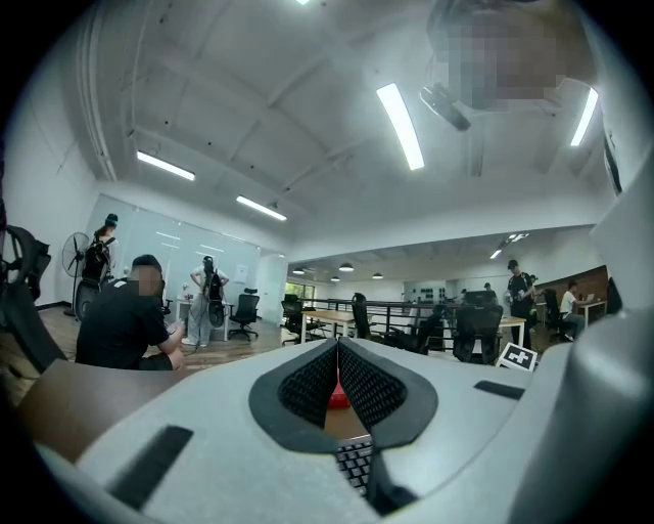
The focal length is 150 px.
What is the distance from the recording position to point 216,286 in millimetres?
2252

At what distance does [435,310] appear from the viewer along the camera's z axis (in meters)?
1.84

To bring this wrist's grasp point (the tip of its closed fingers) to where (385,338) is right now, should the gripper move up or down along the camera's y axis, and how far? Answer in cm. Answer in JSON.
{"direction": "down", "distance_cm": 103.7}

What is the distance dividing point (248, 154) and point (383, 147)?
2728 millimetres

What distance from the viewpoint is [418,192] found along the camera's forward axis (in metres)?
2.83

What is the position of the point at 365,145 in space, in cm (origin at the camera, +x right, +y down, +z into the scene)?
(61.8, -218.7, 246.0)

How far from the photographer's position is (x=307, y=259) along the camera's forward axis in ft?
14.71

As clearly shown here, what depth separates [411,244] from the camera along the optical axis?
9.082ft

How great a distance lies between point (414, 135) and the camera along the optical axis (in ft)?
4.39

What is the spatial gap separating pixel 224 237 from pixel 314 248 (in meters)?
2.47

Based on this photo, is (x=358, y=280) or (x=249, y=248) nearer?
(x=249, y=248)

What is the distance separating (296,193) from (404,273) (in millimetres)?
4190

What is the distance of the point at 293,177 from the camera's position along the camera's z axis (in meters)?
3.37

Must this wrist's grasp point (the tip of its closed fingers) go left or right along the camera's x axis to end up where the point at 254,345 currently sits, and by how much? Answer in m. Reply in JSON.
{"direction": "left", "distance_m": 1.507}

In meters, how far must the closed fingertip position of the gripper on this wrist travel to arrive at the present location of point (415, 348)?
2.38

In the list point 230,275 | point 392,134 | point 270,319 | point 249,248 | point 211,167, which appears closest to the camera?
point 392,134

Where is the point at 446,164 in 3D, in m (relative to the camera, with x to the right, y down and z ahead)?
(2.269, -1.970, 2.368)

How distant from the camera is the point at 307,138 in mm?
2391

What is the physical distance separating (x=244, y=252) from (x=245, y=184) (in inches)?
71.03

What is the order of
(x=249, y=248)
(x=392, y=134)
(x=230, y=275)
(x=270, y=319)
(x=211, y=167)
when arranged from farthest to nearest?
(x=270, y=319), (x=249, y=248), (x=230, y=275), (x=211, y=167), (x=392, y=134)

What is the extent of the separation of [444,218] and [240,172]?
4.28m

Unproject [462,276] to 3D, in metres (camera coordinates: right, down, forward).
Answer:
(4.403, 0.472, 4.334)

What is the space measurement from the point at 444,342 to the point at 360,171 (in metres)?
3.98

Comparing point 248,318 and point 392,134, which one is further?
point 248,318

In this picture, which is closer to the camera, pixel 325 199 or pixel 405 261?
pixel 325 199

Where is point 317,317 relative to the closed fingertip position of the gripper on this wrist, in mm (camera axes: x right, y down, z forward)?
(-249, 837, 2313)

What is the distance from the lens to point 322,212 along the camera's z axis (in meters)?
4.49
